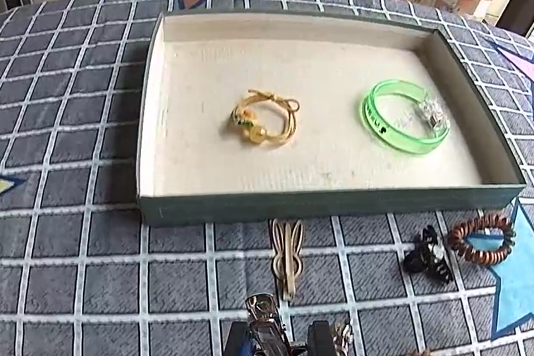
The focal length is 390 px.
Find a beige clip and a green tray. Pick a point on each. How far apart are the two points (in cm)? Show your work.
Beige clip: at (287, 253), depth ≈ 25.2 cm
Green tray: at (334, 205), depth ≈ 25.6 cm
Offset across the image ≈ 4.4 cm
Depth offset = 25.6 - 25.2 = 0.4 cm
Straight-line distance = √(offset across the image² + depth offset²) = √(4.4² + 0.4²) = 4.4 cm
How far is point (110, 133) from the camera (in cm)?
28.3
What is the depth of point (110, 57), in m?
0.326
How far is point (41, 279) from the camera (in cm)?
22.2
